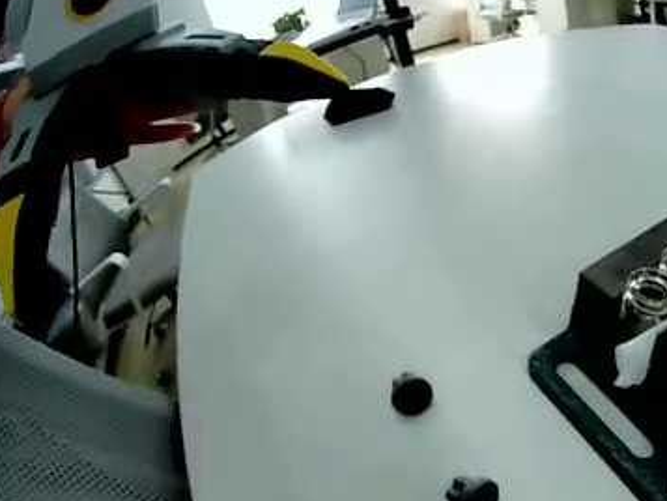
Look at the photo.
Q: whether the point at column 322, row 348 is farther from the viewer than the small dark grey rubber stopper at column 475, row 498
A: yes
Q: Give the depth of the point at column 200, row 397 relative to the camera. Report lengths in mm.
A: 228
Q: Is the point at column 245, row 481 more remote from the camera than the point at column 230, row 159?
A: no
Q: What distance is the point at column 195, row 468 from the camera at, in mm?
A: 189
